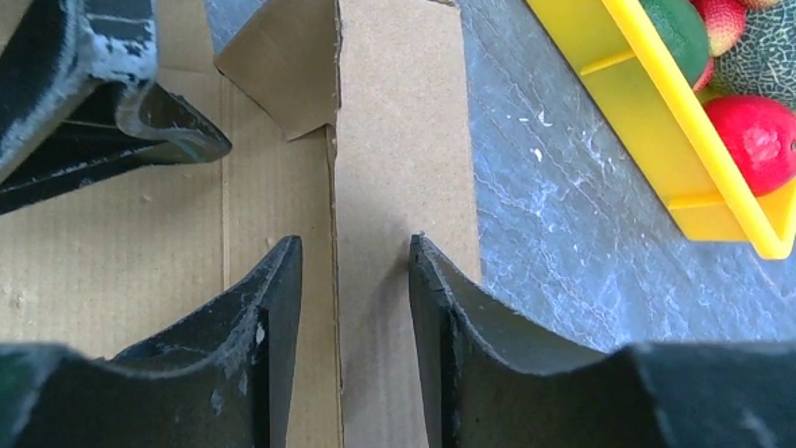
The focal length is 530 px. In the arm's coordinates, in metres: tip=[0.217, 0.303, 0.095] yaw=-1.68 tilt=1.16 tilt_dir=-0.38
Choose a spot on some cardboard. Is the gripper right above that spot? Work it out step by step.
Cardboard: pixel (351, 159)
Spot straight below the gripper: (353, 251)
Error right in the picture ≈ -0.005 m
Error up in the picture ≈ 0.025 m
Picture right, in the arm's axes = (cos(yaw), sin(yaw)) = (cos(-1.68), sin(-1.68)) = (-0.109, -0.994)
Picture up, in the arm's axes = (-sin(yaw), cos(yaw)) = (0.994, -0.109)
Move = error right × picture right + error up × picture up = -0.005 × (-0.109, -0.994) + 0.025 × (0.994, -0.109) = (0.025, 0.002) m
New position = tip + move = (0.217, 0.303) + (0.025, 0.002) = (0.242, 0.305) m
Length of the move = √(0.025² + 0.002²) = 0.025 m
Lined up (within 0.02 m)? 0.025 ≥ 0.02, so no
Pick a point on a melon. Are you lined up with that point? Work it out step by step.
Melon: pixel (758, 68)
Spot straight below the gripper: (353, 251)
Error right in the picture ≈ 0.354 m
Error up in the picture ≈ 0.144 m
Picture right, in the arm's axes = (cos(yaw), sin(yaw)) = (cos(-1.68), sin(-1.68)) = (-0.109, -0.994)
Picture up, in the arm's axes = (-sin(yaw), cos(yaw)) = (0.994, -0.109)
Move = error right × picture right + error up × picture up = 0.354 × (-0.109, -0.994) + 0.144 × (0.994, -0.109) = (0.105, -0.368) m
New position = tip + move = (0.217, 0.303) + (0.105, -0.368) = (0.322, -0.065) m
Length of the move = √(0.105² + (-0.368)²) = 0.383 m
Lined up (within 0.02 m)? 0.383 ≥ 0.02, so no
